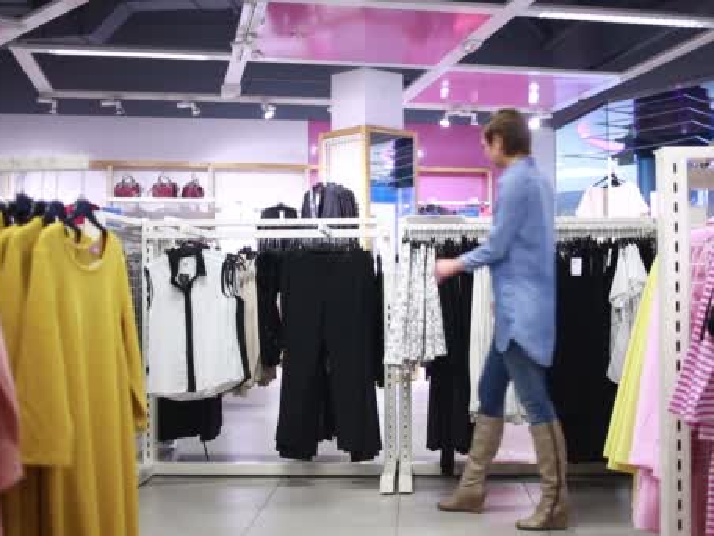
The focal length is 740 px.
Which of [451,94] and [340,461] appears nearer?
[340,461]

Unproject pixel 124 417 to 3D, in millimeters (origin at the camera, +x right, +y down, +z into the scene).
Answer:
(-646, 416, 2084)

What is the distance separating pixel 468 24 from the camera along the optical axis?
242 inches

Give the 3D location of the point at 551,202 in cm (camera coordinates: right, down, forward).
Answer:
(79, -26, 296)

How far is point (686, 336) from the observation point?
1.96m

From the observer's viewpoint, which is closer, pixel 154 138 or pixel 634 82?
pixel 634 82

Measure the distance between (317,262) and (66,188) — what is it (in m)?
6.67

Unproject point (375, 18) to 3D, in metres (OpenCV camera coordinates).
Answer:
(0.15, -2.05, 6.05)

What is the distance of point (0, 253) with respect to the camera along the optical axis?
1.79m

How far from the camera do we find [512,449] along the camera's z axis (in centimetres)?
452

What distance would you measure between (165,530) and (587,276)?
2.27 m

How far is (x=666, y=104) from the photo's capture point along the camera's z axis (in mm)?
7693

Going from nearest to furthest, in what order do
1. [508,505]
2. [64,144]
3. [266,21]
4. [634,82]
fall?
[508,505]
[266,21]
[634,82]
[64,144]

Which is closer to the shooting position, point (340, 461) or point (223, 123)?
point (340, 461)

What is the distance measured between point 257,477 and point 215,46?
5.08m

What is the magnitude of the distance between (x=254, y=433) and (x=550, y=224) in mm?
3061

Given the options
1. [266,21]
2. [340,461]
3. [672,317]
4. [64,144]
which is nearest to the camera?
[672,317]

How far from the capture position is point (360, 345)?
3.76 m

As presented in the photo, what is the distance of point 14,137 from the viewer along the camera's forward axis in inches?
382

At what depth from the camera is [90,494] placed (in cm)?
186

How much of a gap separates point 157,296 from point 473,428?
1773 mm

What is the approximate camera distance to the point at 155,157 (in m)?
9.76

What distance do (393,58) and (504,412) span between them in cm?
449
